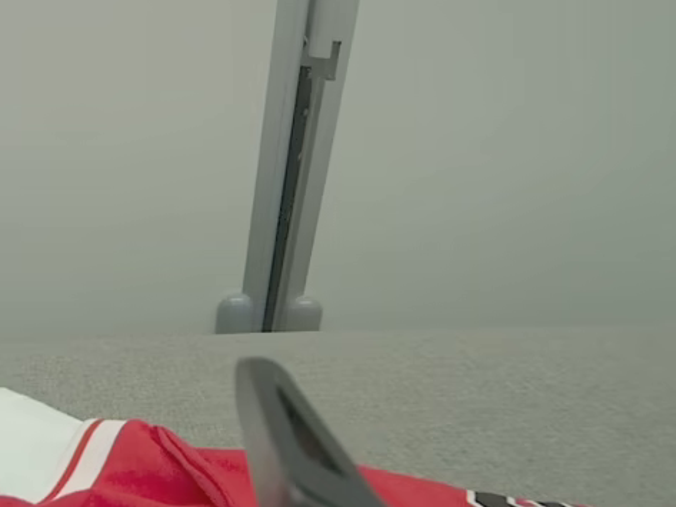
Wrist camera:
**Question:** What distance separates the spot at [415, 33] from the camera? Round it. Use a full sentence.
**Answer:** From where the picture was taken, the spot at [415, 33] is about 73 cm away.

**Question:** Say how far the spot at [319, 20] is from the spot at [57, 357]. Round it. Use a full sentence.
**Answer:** The actual distance between the spot at [319, 20] and the spot at [57, 357] is close to 44 cm.

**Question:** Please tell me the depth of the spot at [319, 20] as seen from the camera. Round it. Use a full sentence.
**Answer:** The spot at [319, 20] appears at a camera distance of 70 cm.

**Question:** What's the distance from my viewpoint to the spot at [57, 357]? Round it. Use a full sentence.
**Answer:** The z-distance from the camera to the spot at [57, 357] is 39 cm.

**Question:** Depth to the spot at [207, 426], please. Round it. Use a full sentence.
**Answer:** The distance between the lens and the spot at [207, 426] is 34 cm.

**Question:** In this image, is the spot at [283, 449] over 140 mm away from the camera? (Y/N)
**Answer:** N.

